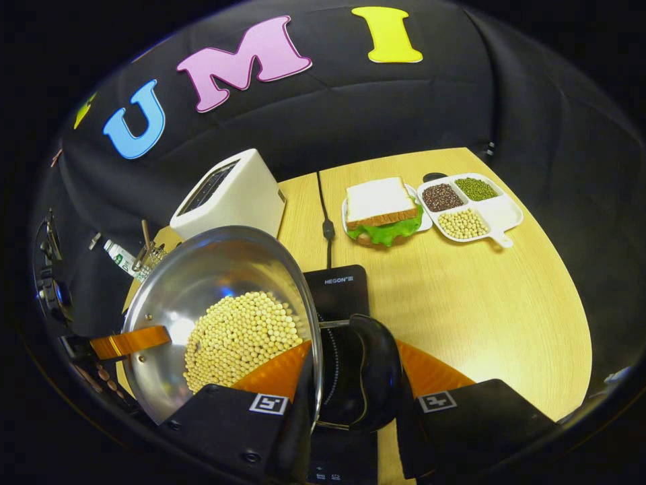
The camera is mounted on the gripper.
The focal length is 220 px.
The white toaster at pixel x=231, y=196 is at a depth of 29.6 centimeters.
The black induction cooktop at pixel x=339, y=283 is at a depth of 24.1 centimeters.
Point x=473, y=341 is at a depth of 17.1 centimeters.
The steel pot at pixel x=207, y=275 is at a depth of 23.1 centimeters.
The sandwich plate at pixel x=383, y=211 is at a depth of 29.0 centimeters.
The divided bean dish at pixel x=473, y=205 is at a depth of 27.1 centimeters.
